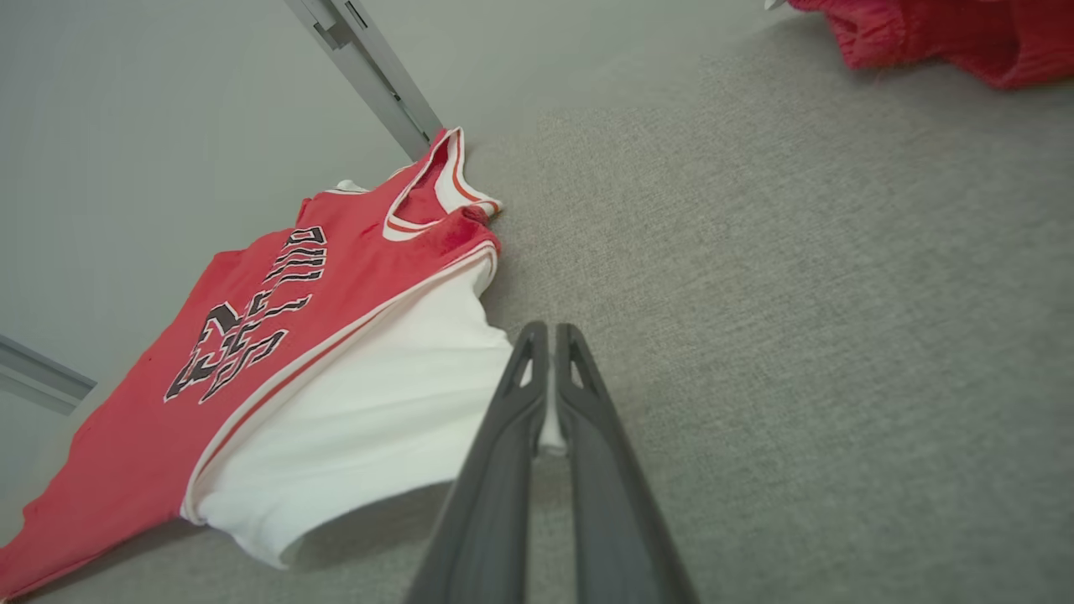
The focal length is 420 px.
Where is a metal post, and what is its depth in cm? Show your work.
Position in the image: (368, 75)
Edges: (348, 81), (391, 47)
Apparent span = sqrt((391 - 348)^2 + (81 - 47)^2) = 55 px
Physical span ≈ 8.1 cm
Distance from the camera = focal length * physical span / apparent span = 420 * 8.1 / 55 = 61.9 cm
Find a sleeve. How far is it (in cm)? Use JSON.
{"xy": [377, 419], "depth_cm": 13.9}
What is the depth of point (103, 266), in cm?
74.8
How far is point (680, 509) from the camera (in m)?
0.107
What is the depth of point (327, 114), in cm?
62.5
